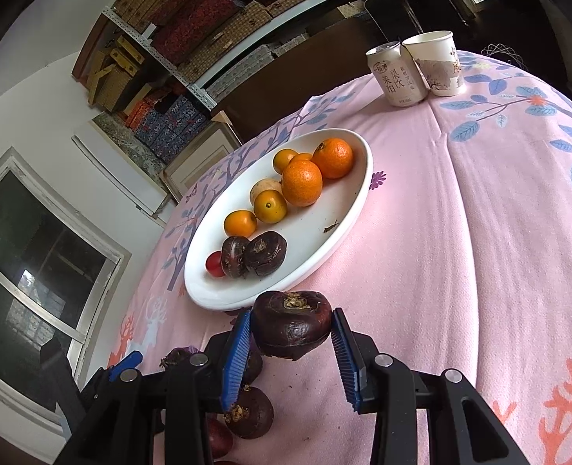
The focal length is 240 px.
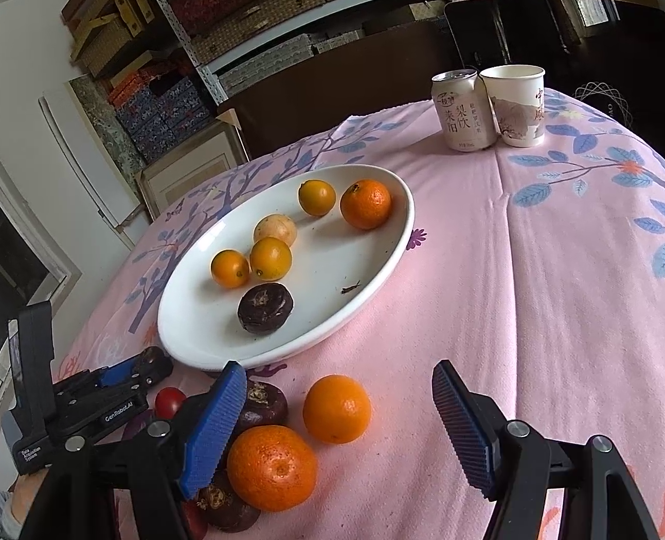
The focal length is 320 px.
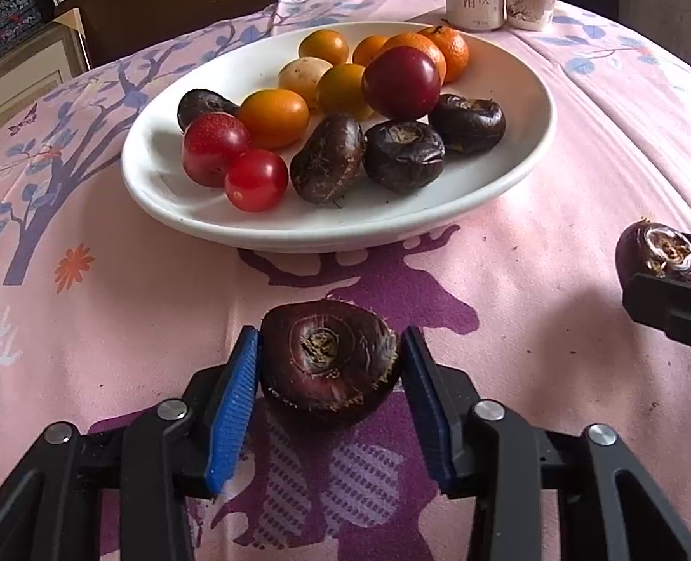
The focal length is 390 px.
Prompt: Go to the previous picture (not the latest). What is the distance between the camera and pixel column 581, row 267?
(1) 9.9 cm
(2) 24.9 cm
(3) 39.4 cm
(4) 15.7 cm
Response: 4

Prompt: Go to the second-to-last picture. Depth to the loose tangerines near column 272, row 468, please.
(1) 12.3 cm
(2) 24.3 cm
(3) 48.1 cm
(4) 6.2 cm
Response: 1

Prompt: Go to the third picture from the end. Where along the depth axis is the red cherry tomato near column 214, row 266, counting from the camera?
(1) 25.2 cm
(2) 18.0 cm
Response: 1

